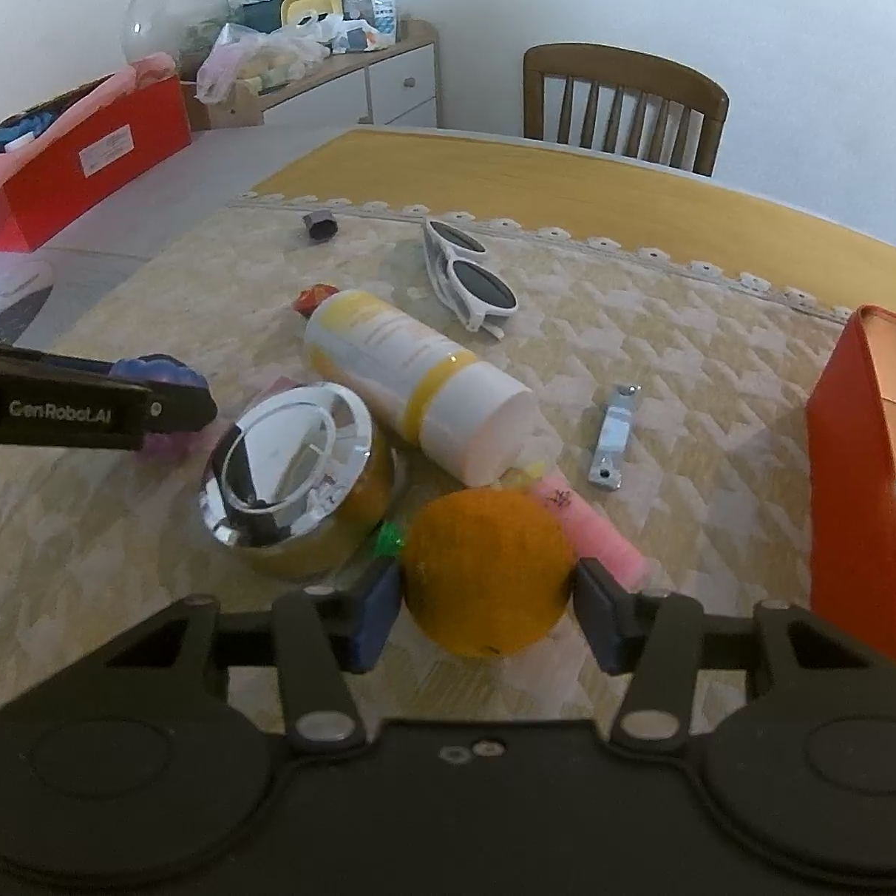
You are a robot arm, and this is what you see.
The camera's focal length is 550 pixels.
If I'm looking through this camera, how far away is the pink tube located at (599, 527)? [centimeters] about 19.1 centimeters
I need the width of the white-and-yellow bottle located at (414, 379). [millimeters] about 41 millimeters
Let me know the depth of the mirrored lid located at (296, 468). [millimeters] about 182 millimeters
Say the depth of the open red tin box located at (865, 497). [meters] about 0.161 meters
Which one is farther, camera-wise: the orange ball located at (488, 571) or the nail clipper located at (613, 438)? the nail clipper
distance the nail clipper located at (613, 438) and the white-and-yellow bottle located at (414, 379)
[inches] about 3.4 inches
